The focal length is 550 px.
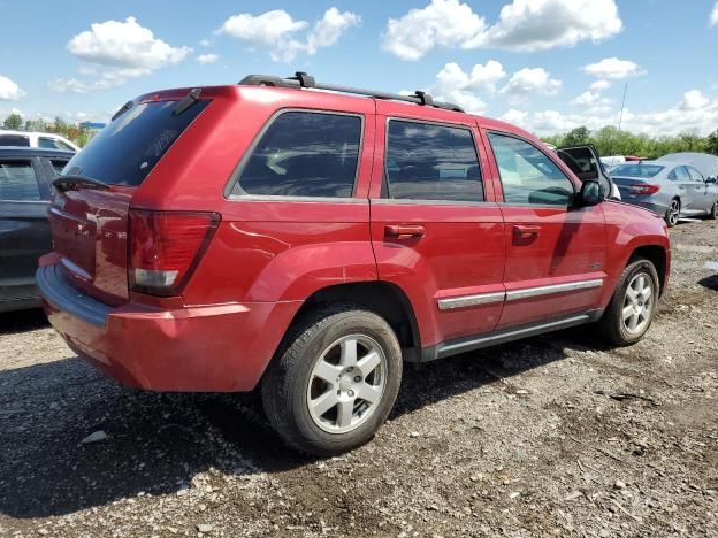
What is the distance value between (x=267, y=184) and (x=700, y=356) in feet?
13.1

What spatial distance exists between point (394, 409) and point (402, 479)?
0.76m

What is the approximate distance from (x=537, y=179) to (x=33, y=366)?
3.90m

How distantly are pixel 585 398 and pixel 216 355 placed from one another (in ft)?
8.35

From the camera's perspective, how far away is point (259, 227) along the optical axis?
2.46 metres

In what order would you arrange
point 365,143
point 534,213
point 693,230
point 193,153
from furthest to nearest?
point 693,230 → point 534,213 → point 365,143 → point 193,153

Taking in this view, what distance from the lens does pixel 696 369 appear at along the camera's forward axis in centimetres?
428

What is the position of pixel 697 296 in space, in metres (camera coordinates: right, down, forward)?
(4.04, 0.32, 6.54)

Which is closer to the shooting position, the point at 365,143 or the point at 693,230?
the point at 365,143

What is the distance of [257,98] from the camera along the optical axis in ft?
8.47

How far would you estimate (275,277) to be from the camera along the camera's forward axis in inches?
98.6

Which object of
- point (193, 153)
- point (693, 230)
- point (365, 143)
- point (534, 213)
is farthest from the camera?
point (693, 230)

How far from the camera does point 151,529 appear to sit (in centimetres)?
234

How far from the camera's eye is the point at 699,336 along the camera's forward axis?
16.7 ft

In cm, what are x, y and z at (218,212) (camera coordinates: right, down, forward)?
(-61, -25, 237)

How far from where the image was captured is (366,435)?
9.78ft

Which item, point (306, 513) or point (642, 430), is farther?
point (642, 430)

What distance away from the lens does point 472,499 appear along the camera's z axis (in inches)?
101

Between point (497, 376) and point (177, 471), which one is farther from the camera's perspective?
point (497, 376)

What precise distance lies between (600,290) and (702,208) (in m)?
12.4

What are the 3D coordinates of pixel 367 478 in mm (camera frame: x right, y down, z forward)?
(43, 1038, 2731)

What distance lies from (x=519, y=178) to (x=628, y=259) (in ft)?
4.97

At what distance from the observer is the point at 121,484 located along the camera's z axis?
8.66ft
